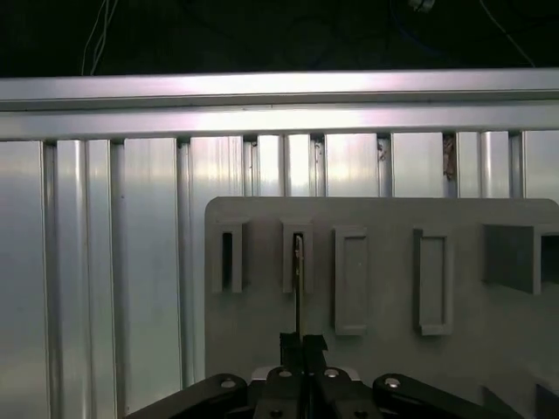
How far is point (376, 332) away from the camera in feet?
0.649

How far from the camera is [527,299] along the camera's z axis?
0.199 m

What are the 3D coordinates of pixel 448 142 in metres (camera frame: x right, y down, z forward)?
(0.103, -0.044, 0.209)

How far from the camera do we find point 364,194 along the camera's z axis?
0.205 metres

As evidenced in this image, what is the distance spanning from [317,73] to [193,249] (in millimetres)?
128

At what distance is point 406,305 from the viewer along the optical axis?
19.8 cm

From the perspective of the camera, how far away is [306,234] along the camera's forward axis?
0.175 m

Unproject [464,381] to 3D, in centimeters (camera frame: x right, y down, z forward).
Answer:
(10.8, 9.7, 19.8)

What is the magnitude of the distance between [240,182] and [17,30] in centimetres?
126.8

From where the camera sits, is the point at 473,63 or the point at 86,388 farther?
the point at 473,63

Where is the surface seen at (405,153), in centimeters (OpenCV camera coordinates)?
(7.6, -3.7, 20.6)

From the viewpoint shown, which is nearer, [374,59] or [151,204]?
[151,204]

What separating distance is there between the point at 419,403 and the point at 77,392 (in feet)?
0.661

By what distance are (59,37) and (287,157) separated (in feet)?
3.890

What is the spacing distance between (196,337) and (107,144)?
0.127 metres

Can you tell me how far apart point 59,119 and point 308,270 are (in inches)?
6.77

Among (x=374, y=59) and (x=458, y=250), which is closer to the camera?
(x=458, y=250)

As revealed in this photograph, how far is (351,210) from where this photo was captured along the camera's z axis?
0.649 feet

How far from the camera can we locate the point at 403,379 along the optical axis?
0.107 metres

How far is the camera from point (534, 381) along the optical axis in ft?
0.651

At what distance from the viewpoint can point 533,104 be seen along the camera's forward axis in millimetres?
207
